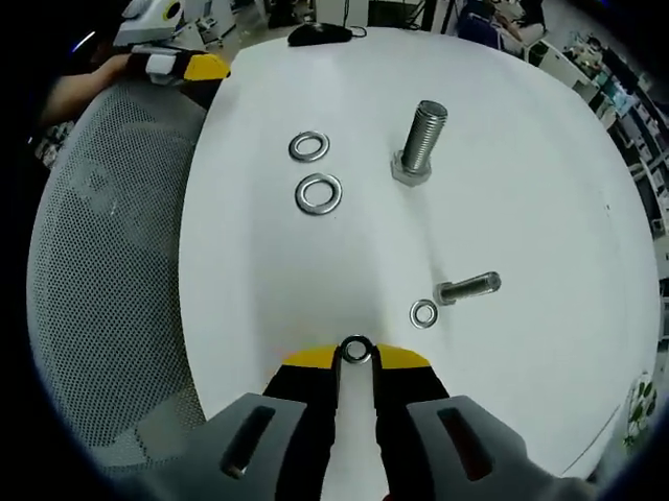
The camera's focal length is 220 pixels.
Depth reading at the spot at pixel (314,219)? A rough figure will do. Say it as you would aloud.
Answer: sixteen centimetres
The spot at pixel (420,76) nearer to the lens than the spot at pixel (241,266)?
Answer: no
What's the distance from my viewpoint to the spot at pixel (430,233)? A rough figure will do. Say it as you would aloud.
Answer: fifteen centimetres
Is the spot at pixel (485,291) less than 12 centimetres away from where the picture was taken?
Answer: yes
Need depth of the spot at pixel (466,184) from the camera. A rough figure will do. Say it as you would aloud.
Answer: seventeen centimetres
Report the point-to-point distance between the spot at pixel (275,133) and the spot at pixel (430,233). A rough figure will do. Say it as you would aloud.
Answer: seventeen centimetres
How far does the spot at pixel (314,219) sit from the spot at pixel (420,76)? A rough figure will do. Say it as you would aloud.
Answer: twenty-five centimetres
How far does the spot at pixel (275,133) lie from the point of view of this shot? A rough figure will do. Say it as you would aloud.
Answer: nineteen centimetres
